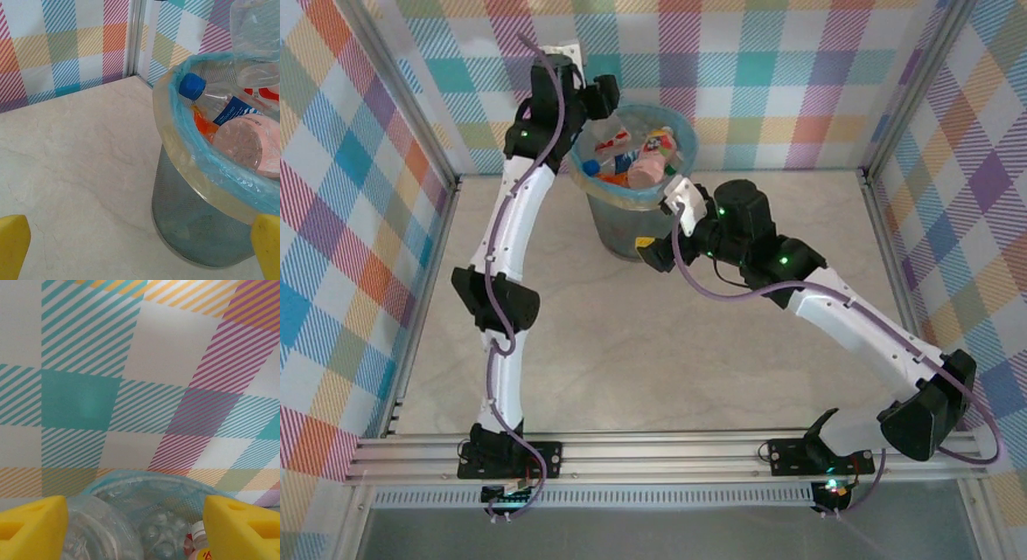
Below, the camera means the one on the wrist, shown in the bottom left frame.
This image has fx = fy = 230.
- From where this photo was taken, how far away is the spot at x=133, y=451?
- The spot at x=133, y=451 is at a depth of 36.4 cm.
- Tell me how far into the scene the checked wall located at x=125, y=367 sits, measured from the camera.
- The camera sees the checked wall located at x=125, y=367 at a depth of 25.7 cm.
- Find the distance between the spot at x=173, y=509 and the camera.
- The spot at x=173, y=509 sits 27.9 cm from the camera.
- depth from camera for the spot at x=158, y=355
- In this image, the depth of the spot at x=158, y=355 is roughly 25.4 cm.
- does the camera sit more than 11 cm from the spot at x=45, y=352
- Yes.
